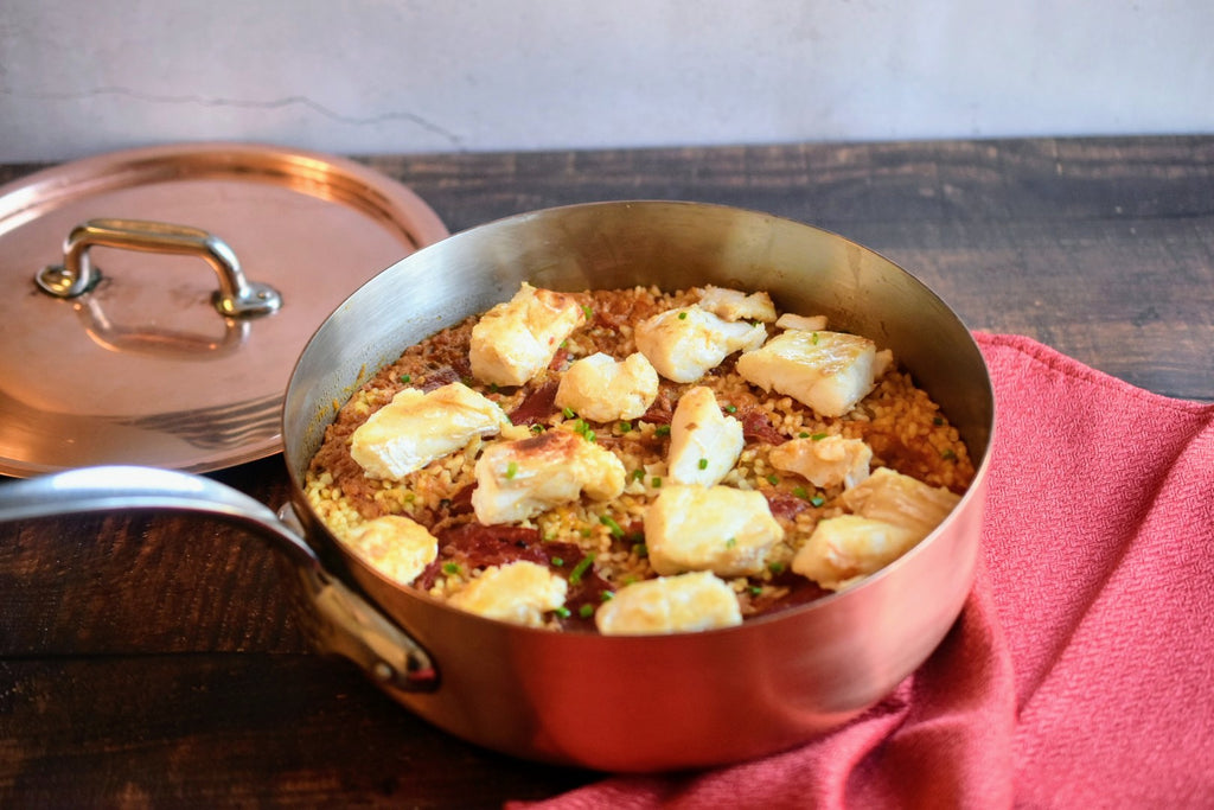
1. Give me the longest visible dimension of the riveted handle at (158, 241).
approximately 9.3cm
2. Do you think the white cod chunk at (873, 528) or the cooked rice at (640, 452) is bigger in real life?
the cooked rice
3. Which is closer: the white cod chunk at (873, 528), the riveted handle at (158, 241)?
the white cod chunk
